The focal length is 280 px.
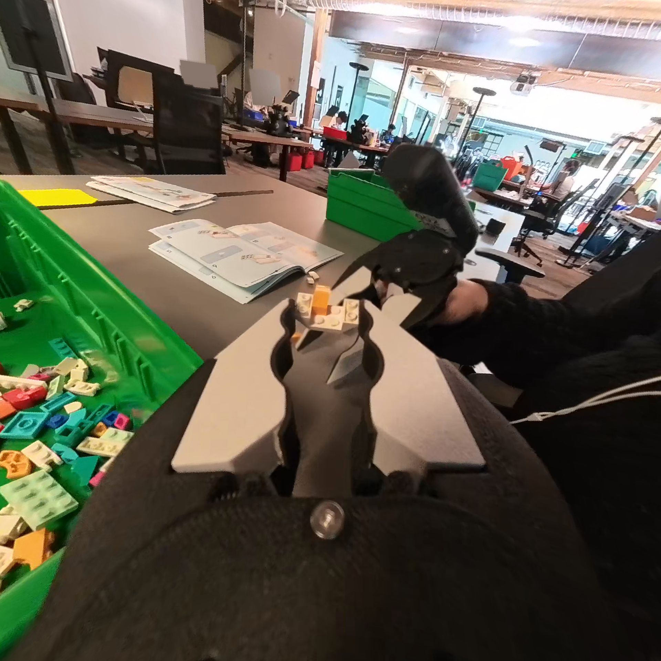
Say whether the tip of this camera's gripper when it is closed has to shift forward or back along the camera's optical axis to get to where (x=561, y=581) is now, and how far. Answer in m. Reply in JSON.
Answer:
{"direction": "back", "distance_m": 0.106}

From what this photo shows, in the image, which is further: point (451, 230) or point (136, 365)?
point (451, 230)

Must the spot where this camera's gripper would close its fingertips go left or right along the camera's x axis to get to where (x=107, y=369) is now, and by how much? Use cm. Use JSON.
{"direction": "left", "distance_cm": 14.4}

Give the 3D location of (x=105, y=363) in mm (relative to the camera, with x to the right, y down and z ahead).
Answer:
(-143, 21, 176)

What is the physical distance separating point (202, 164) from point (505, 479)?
2555 millimetres

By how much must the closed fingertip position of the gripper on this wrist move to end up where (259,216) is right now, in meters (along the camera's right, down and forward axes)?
(-0.146, -0.217, 0.412)

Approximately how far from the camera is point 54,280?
0.187m

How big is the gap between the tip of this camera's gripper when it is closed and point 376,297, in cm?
12.5

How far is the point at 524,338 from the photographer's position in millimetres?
300

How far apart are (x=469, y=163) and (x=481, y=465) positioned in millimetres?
6225

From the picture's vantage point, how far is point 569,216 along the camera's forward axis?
4.883 metres

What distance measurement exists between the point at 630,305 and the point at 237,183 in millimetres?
802

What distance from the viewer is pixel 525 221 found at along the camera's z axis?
3.581 m

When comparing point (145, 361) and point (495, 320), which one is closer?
point (145, 361)

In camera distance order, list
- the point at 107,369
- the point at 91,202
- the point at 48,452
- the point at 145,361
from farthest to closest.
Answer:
the point at 91,202 > the point at 107,369 > the point at 48,452 > the point at 145,361

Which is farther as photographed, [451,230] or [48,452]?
[451,230]

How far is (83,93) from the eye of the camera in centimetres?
348.0

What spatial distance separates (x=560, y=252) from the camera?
471.5cm

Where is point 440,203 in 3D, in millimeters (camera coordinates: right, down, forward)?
(79, -91, 199)

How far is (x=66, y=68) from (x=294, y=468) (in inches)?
90.57

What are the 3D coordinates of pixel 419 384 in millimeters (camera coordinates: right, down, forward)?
(27, 16, 84)

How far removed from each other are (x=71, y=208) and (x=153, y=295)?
0.909 ft

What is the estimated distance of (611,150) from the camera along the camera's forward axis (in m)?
4.547

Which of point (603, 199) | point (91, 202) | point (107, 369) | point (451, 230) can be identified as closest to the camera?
point (107, 369)

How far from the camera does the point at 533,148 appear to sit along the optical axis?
404.5 centimetres

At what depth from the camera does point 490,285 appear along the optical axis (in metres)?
0.293

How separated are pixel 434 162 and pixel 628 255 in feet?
3.351
